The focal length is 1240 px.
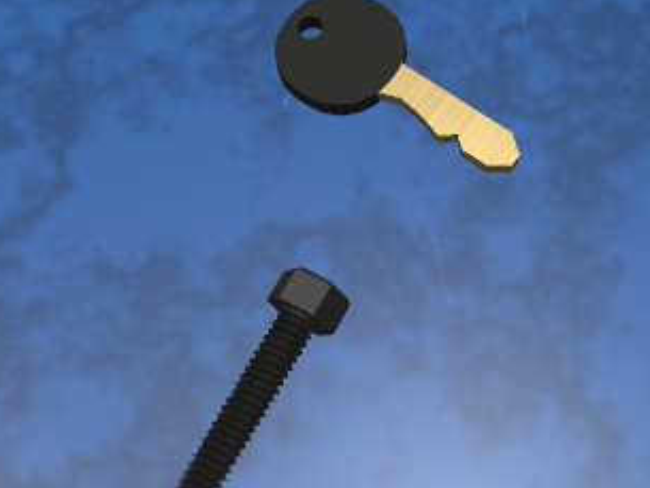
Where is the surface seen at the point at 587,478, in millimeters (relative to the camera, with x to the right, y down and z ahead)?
(35, 31, 166)

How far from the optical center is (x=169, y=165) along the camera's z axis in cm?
18.8

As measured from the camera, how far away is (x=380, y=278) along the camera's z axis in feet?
0.59

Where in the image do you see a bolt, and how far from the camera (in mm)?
(250, 401), 167 mm

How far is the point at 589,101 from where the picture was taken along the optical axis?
0.19 m

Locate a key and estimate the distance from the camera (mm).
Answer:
[376, 73], 187 mm

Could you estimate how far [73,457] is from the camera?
0.565 feet

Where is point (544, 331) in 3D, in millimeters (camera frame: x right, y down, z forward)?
(31, 12, 174)

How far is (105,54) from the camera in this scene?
19.7 cm

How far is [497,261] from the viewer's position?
0.18 m

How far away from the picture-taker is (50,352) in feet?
0.58

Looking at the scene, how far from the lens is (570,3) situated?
19.3 cm
